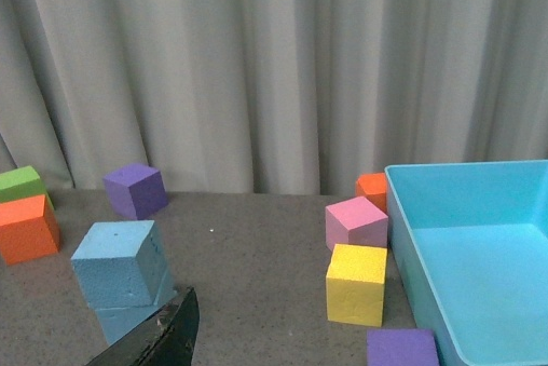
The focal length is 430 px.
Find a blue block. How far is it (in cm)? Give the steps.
Position in the image: (120, 262)
Edges: (74, 267), (166, 261)
Span in the image = sqrt((166 - 74)**2 + (267 - 261)**2) = 92 px
Real span ~ 8.3 cm
Depth = focal length * real span / span in the image = 430 * 8.3 / 92 = 38.8 cm
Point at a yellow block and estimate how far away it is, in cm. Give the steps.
Position in the image: (355, 279)
Edges: (352, 323), (358, 245)
Span in the image = sqrt((358 - 352)**2 + (323 - 245)**2) = 78 px
Real span ~ 8.4 cm
Depth = focal length * real span / span in the image = 430 * 8.4 / 78 = 46.3 cm
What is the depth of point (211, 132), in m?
0.660
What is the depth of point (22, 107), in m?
0.645
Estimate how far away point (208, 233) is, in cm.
61.5
